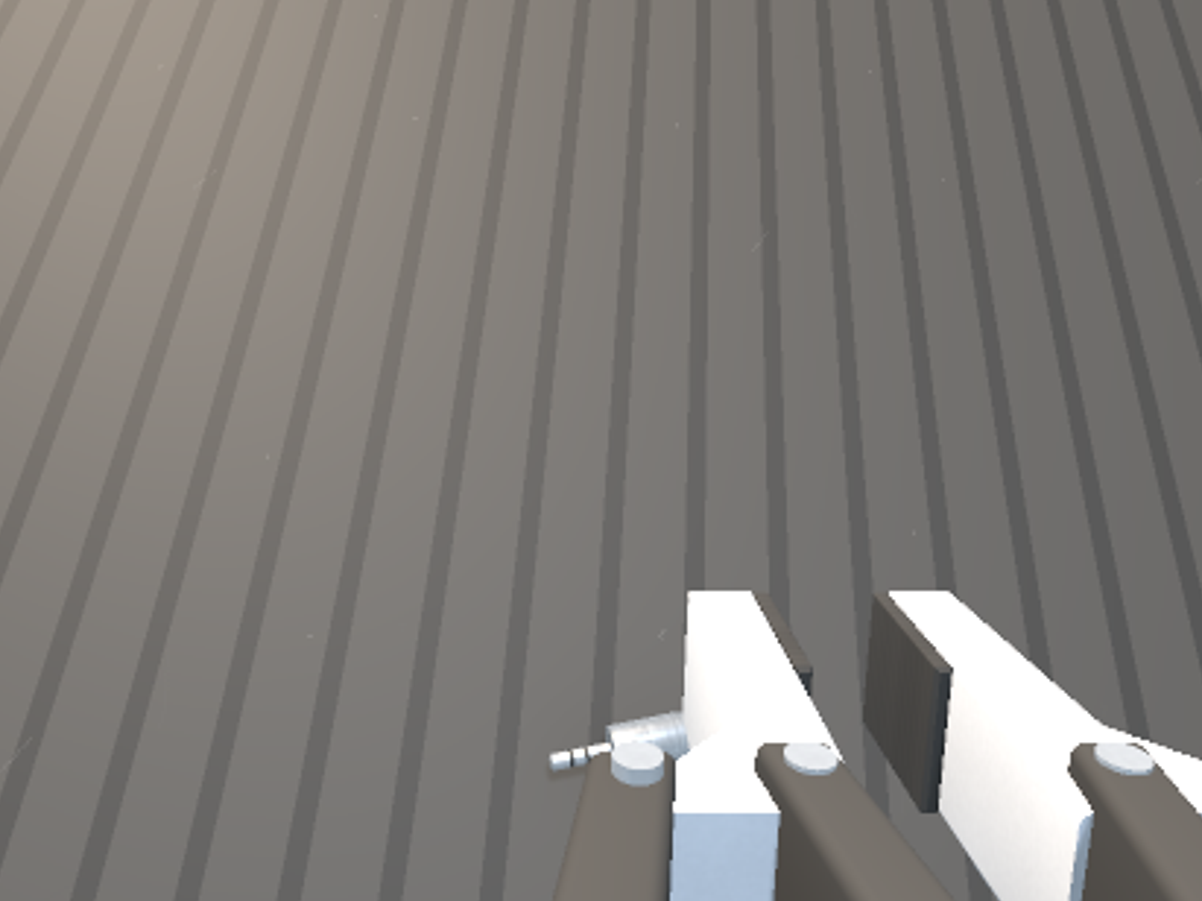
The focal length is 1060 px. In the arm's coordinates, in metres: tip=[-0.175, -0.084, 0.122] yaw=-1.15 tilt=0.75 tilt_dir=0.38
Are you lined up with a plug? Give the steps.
Plug: at (650, 729)
Going straight down, the gripper lands at: (661, 801)
Error right in the image ≈ -0.004 m
Error up in the image ≈ 0.014 m
Image right, in the arm's axes = (cos(yaw), sin(yaw)) = (cos(-1.15), sin(-1.15)) = (0.408, -0.913)
Image up, in the arm's axes = (-sin(yaw), cos(yaw)) = (0.913, 0.408)
Move = error right × image right + error up × image up = -0.004 × (0.408, -0.913) + 0.014 × (0.913, 0.408) = (0.011, 0.009) m
Goal = tip + move = (-0.175, -0.084) + (0.011, 0.009) = (-0.164, -0.075) m
Length of the move = √(0.011² + 0.009²) = 0.014 m
Lined up (within 0.02 m)? 0.014 < 0.02, so yes
